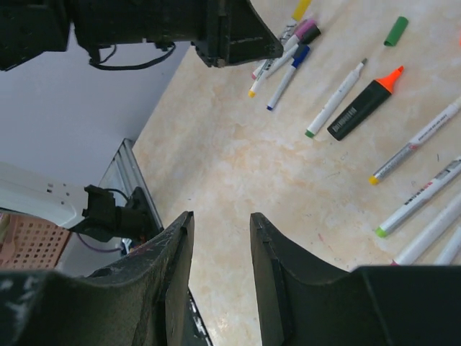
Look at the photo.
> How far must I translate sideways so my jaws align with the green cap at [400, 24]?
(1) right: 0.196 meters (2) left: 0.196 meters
1
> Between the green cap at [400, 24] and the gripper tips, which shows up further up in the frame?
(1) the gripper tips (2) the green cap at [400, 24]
2
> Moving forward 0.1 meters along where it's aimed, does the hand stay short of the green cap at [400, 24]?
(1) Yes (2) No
1
